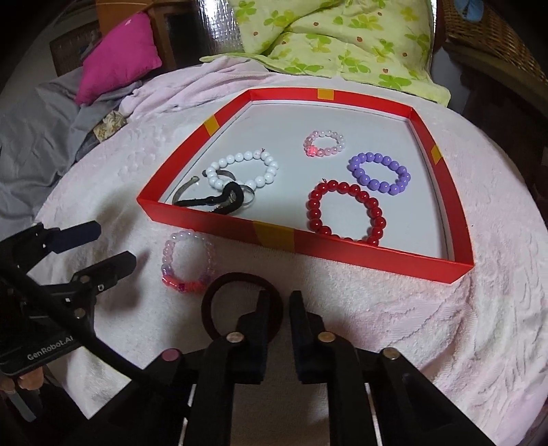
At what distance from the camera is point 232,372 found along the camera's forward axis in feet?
0.209

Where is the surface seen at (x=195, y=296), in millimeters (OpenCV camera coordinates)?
(-57, 37, 134)

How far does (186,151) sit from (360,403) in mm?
246

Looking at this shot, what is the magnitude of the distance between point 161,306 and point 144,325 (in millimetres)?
22

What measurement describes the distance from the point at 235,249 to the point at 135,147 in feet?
1.030

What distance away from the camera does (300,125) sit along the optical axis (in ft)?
0.768

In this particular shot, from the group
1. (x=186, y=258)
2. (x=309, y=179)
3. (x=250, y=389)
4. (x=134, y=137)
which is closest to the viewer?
(x=250, y=389)

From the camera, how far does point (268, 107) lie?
0.279 m

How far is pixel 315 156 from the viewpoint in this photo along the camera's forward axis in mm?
196

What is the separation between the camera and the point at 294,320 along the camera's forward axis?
94 millimetres

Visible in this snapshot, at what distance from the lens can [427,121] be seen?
27.0cm

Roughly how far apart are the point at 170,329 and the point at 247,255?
7.7 centimetres

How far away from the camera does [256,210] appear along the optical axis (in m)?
0.164

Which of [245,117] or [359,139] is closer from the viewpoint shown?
[359,139]

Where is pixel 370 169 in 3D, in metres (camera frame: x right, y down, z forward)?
(0.089, -0.069, 0.180)

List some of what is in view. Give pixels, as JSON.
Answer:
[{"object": "black hair tie", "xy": [219, 201]}, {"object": "pink bead bracelet", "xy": [186, 262]}, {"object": "magenta cushion", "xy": [120, 55]}, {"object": "dark maroon hair tie", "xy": [219, 302]}, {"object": "green floral quilt", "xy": [342, 37]}, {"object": "metal bangle", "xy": [183, 190]}]

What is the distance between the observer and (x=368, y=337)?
109mm

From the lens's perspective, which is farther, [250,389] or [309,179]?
[309,179]
